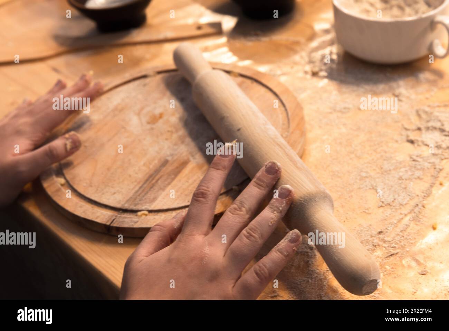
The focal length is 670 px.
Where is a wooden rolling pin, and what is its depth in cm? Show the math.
Location: (293, 170)
Endpoints: (179, 46), (374, 289)
Span in pixels = sqrt((374 - 179)**2 + (289 - 46)**2) = 312 px
Actual span ~ 29.4 cm
Distance from the camera = focal length * actual span / span in pixels = 670 * 29.4 / 312 = 63.1 cm
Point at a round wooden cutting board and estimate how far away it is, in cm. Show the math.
Location: (155, 150)
Endpoints: (49, 197), (286, 89)
Span in pixels = sqrt((286 - 49)**2 + (197 - 89)**2) = 260 px
Actual span ~ 27.7 cm
Distance from the camera = focal length * actual span / span in pixels = 670 * 27.7 / 260 = 71.4 cm
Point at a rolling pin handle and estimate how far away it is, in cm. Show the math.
Location: (190, 61)
Endpoints: (178, 45), (200, 74)
Span in pixels = sqrt((200 - 178)**2 + (74 - 45)**2) = 36 px
Actual span ~ 4.1 cm
Distance from the camera = focal length * actual span / span in pixels = 670 * 4.1 / 36 = 76.3 cm
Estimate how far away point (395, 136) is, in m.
0.700
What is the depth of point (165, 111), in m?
0.767
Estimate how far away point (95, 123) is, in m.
0.763
